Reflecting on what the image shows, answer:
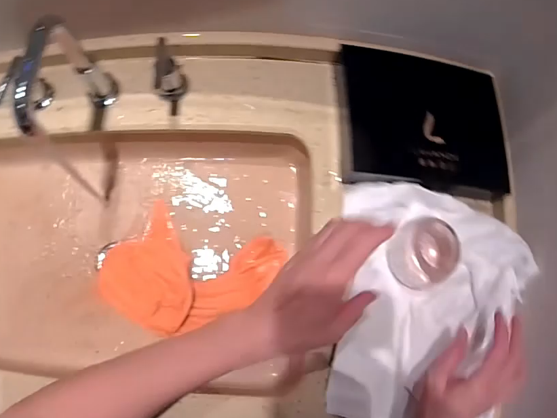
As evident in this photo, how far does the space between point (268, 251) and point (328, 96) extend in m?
0.25

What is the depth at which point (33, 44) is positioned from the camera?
13.17 inches

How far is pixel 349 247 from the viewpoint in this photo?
1.242 ft

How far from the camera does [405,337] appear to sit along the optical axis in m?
0.52

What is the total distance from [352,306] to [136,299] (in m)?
0.34

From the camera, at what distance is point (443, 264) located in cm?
51.4

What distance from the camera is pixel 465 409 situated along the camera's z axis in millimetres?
373

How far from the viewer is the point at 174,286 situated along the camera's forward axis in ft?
1.93

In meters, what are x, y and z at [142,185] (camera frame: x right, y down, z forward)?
(-0.212, -0.038, 0.633)

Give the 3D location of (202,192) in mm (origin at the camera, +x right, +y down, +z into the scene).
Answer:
(-117, -25, 639)

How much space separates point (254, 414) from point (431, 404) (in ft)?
0.77

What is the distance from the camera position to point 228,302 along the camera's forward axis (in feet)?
1.96

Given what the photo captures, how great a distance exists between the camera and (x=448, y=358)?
1.378ft

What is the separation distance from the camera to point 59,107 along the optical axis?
0.53 metres

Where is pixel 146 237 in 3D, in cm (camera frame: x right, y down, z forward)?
(-20.1, 4.3, 61.5)
